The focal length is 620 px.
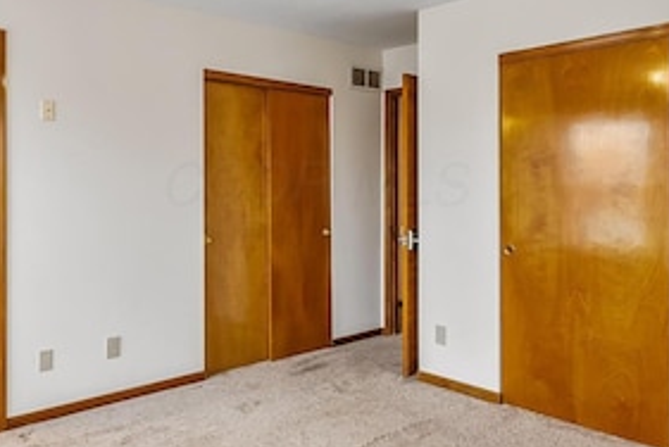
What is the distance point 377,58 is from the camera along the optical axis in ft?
17.0

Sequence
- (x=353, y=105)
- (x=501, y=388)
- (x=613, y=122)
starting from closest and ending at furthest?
(x=613, y=122)
(x=501, y=388)
(x=353, y=105)

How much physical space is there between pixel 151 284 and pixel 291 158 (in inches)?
55.3

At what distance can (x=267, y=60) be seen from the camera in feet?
14.3

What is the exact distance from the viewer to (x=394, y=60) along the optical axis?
513 cm

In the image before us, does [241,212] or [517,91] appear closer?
[517,91]

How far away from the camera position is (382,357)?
4592mm

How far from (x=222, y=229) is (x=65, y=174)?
3.77 ft

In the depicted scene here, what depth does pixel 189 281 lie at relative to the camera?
13.2ft

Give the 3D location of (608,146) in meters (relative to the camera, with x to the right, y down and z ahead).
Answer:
(1.40, -0.41, 3.20)

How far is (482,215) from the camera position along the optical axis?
148 inches

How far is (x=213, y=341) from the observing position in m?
4.19

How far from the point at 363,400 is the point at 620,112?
213cm

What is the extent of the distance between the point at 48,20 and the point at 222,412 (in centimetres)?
237

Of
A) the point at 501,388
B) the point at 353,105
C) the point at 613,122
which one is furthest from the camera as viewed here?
the point at 353,105

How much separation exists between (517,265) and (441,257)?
539 millimetres

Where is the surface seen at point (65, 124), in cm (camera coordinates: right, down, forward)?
(-151, -56, 338)

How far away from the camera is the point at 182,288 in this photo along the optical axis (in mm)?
3975

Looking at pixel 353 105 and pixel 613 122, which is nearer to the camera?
pixel 613 122

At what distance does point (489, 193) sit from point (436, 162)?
44cm

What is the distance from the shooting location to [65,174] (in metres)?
3.40

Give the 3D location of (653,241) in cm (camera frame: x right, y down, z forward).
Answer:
(156, 7, 309)
